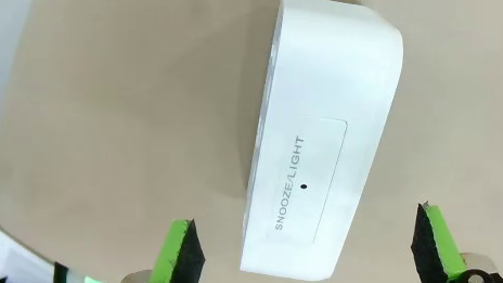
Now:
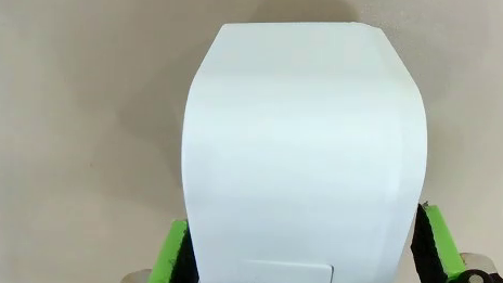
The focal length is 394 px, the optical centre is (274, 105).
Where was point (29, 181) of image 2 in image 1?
[85, 103]
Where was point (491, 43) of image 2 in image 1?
[444, 38]
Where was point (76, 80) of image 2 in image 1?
[157, 22]
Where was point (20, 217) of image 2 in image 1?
[62, 137]
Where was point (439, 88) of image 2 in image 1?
[407, 63]
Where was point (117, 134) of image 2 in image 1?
[178, 68]
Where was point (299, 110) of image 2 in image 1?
[341, 28]
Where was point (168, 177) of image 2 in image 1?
[208, 107]
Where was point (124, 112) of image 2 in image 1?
[188, 50]
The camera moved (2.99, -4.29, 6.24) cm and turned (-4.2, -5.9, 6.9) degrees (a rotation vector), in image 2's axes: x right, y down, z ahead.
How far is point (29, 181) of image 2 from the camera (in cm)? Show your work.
Same point in image 1: (85, 103)
Lens distortion: too large to triangulate
Depth ≈ 16.6 cm
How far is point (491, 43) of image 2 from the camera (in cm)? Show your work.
Same point in image 1: (444, 38)
Lens distortion: too large to triangulate
Depth ≈ 13.3 cm
